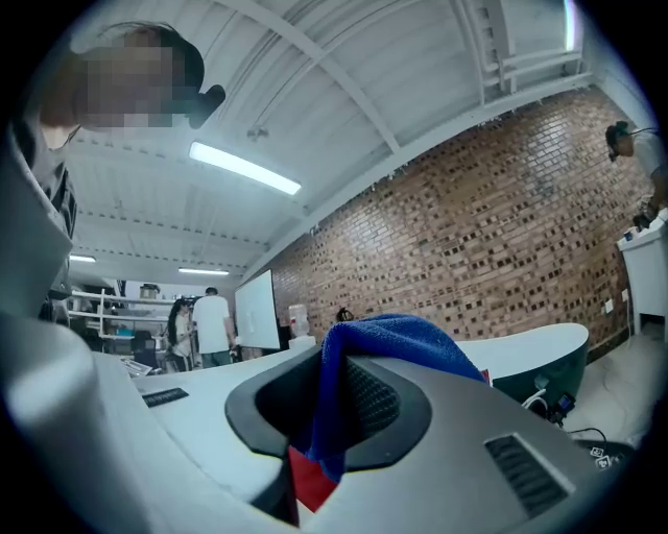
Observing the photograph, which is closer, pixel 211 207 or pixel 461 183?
pixel 461 183

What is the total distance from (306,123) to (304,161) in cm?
52.0

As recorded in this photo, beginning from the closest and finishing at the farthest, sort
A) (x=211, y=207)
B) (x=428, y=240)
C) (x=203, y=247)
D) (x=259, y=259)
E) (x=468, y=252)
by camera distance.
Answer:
(x=468, y=252)
(x=428, y=240)
(x=211, y=207)
(x=203, y=247)
(x=259, y=259)

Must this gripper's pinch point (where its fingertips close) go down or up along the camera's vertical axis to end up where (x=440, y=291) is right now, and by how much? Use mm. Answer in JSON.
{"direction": "down", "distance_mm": 177}

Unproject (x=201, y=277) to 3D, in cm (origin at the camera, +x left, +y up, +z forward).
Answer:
(411.7, -35.6, 415.7)

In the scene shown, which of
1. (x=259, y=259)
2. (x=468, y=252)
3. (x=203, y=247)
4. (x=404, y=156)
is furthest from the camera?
(x=259, y=259)

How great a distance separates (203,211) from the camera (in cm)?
220.3

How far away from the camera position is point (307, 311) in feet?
8.11

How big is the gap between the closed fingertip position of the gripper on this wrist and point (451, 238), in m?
1.64

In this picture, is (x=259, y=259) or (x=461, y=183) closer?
(x=461, y=183)

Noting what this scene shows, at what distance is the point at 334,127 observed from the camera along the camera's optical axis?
59.46 inches

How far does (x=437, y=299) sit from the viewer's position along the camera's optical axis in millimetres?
1291

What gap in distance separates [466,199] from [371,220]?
1.07 m

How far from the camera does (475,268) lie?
109.9cm

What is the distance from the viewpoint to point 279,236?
11.377 ft

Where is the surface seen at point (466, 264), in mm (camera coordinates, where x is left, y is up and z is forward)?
(-1189, 21, 1159)

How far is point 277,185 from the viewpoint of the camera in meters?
1.67

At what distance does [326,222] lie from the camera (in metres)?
2.41

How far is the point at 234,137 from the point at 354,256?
2036 mm

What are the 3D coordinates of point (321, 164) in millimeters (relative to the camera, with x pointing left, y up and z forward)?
(145, 1441, 1987)

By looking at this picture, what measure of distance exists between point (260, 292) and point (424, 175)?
7.893ft

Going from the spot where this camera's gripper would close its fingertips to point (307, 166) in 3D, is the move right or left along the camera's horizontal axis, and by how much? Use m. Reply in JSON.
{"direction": "left", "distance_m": 0.340}

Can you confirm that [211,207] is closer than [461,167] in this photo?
No

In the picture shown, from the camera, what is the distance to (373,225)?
1.85m

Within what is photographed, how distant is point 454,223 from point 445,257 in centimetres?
33.6

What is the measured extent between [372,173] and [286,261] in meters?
2.16

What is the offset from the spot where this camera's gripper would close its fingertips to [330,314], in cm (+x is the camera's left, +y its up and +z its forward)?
(2.1, -61.5, 204.1)
